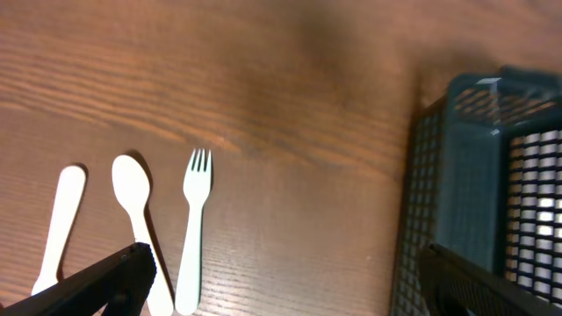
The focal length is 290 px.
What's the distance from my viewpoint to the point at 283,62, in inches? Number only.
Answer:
12.1
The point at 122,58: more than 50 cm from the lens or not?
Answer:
no
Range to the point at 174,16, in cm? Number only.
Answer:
30.6
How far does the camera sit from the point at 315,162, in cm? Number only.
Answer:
29.9
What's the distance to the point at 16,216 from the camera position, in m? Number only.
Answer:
0.275
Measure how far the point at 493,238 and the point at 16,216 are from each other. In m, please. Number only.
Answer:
0.482
